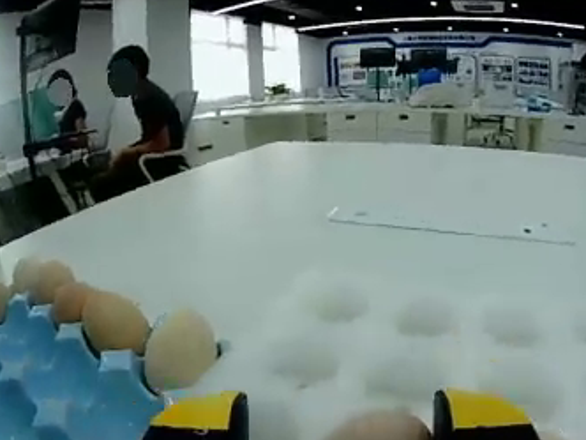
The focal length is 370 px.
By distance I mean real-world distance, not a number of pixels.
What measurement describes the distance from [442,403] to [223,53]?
22.207ft

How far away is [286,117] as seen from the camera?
3695 mm

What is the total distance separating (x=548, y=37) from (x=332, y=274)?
710.7 cm

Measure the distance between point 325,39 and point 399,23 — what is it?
4.727ft

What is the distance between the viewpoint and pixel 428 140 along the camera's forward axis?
8.098ft

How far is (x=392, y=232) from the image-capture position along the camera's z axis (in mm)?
402

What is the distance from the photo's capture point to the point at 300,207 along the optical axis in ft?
1.69

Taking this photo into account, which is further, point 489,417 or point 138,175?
point 138,175

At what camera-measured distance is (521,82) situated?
537.3 centimetres

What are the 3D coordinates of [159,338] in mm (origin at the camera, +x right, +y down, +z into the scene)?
(-71, 61, 180)

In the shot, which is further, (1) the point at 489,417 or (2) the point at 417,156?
(2) the point at 417,156

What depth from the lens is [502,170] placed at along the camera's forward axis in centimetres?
61.9

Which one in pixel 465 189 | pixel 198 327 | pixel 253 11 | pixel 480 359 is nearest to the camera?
pixel 480 359

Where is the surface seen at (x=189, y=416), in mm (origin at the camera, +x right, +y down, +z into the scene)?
(-30, 54, 91)

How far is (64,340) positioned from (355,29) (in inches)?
281.10

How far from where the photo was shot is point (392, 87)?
18.816 feet

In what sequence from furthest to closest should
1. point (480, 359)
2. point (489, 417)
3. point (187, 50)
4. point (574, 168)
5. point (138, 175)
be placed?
point (187, 50) > point (138, 175) > point (574, 168) > point (480, 359) > point (489, 417)

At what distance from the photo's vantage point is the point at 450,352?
16.5 cm

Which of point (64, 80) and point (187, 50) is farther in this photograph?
point (187, 50)

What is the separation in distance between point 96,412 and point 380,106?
2757 millimetres

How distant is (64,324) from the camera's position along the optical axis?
197 mm

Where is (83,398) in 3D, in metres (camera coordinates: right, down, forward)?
(-0.111, 0.090, 0.155)

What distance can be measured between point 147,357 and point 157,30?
465.3 cm
